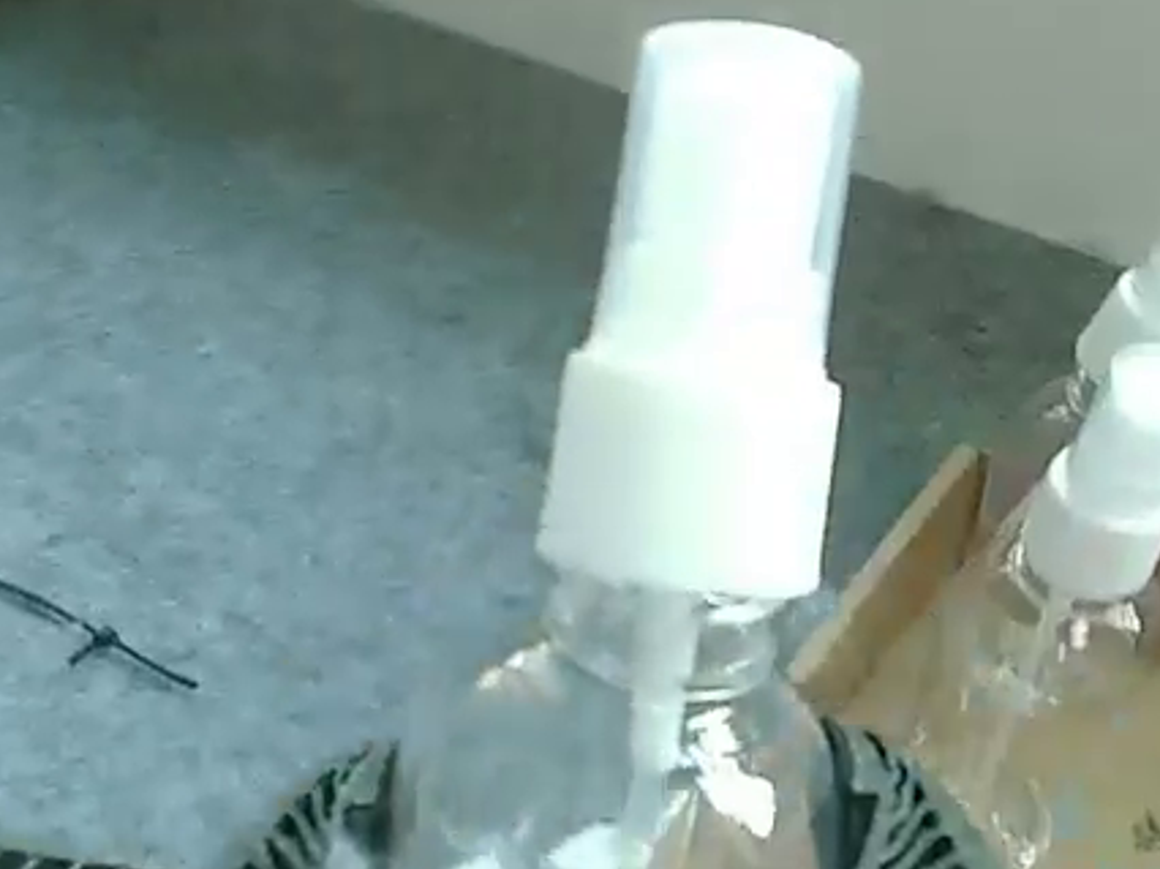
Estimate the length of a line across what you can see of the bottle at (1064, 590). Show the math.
Physical span ≈ 3.4 cm
Opposite edges: (990, 549), (1157, 641)
Apparent span = √((1157 - 990)² + (641 - 549)²) = 191 px
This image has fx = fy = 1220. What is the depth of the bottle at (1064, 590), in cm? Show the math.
Depth = focal length × physical span / apparent span = 1220 × 3.4 / 191 = 21.7 cm
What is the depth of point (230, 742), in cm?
31.3
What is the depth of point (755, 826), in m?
0.102
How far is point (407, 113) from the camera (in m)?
0.515
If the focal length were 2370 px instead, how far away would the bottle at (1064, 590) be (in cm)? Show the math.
Depth = focal length × physical span / apparent span = 2370 × 3.4 / 191 = 42.2 cm
